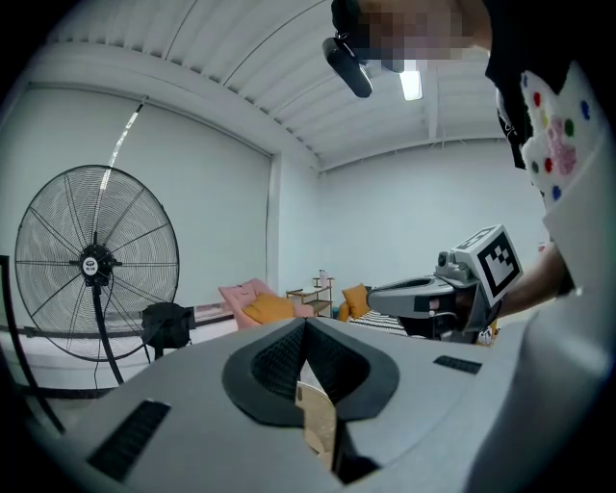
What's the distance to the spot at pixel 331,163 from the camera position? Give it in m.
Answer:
2.38 metres
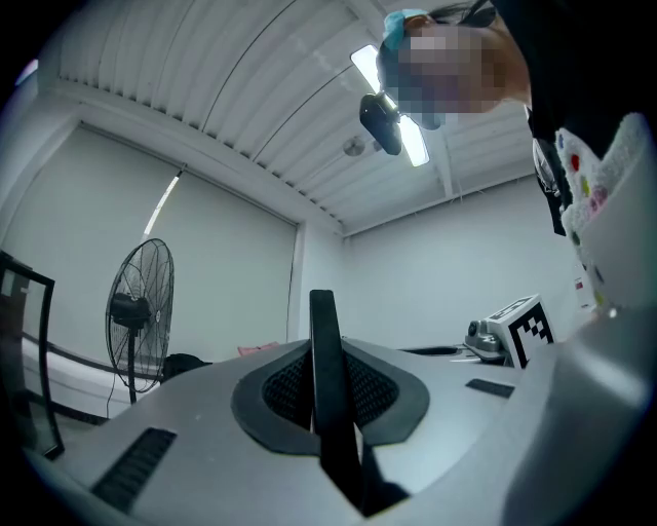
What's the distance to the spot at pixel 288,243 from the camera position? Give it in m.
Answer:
2.25 metres
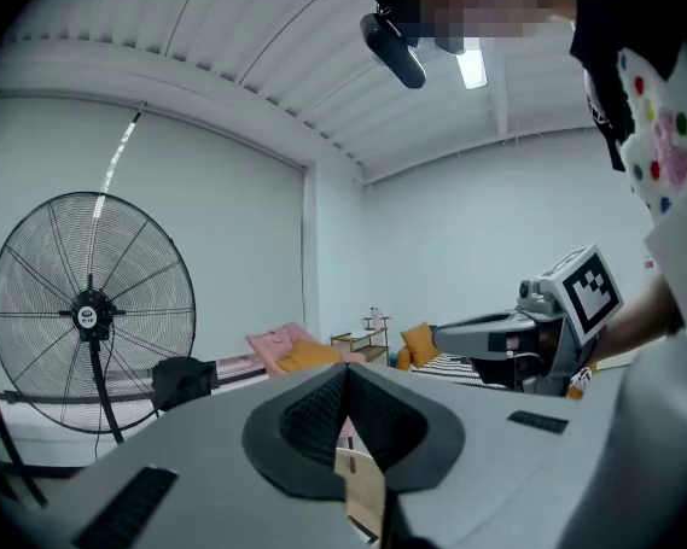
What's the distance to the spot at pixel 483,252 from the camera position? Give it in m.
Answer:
1.71 metres
